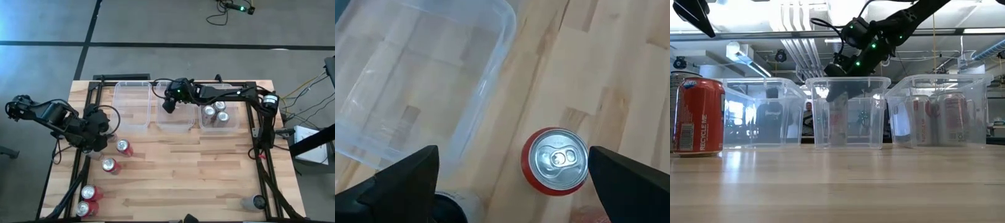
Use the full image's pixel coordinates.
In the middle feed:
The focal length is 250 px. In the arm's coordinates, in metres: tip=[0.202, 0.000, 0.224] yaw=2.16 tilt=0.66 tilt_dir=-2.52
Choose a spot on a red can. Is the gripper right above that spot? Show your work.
Red can: at (556, 160)
Spot straight below the gripper: (505, 179)
Gap right in the image ≈ 0.044 m
Gap up in the image ≈ 0.012 m
Image right, in the arm's axes = (cos(yaw), sin(yaw)) = (cos(2.16), sin(2.16)) = (-0.556, 0.831)
Image up, in the arm's axes = (-sin(yaw), cos(yaw)) = (-0.831, -0.556)
Move = gap right · image right + gap up · image up = 0.044 · (-0.556, 0.831) + 0.012 · (-0.831, -0.556) = (-0.034, 0.030) m
Goal = tip + move = (0.202, 0.000) + (-0.034, 0.030) = (0.168, 0.030) m
Length of the move = √((-0.034)² + 0.030²) = 0.045 m
Lined up (within 0.02 m)? 0.045 ≥ 0.02, so no
